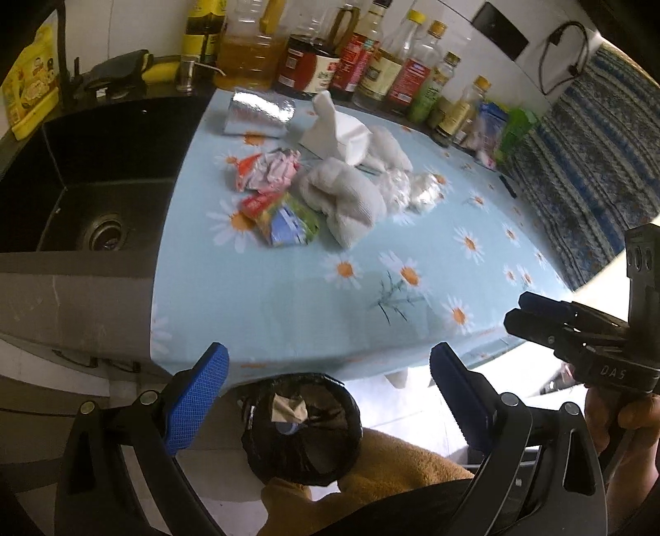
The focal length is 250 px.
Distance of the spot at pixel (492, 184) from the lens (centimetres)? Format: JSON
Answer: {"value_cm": 50.8}
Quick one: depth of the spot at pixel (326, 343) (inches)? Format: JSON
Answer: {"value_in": 7.7}
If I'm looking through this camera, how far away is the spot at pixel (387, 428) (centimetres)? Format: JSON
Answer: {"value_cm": 100.9}
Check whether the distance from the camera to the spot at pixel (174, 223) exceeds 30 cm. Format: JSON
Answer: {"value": false}
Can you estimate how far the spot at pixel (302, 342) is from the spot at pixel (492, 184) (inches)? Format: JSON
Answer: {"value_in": 23.4}
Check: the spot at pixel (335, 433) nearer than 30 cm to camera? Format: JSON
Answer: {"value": false}
